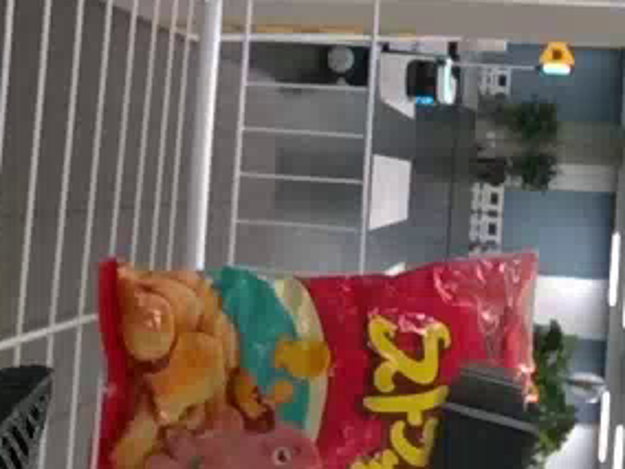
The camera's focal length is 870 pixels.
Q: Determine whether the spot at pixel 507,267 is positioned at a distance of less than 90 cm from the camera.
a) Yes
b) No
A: a) Yes
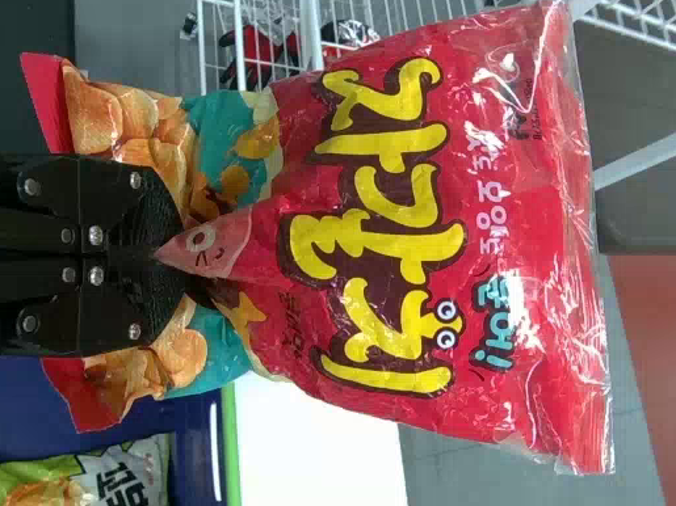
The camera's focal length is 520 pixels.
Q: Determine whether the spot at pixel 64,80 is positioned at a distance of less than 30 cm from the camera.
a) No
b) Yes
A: b) Yes
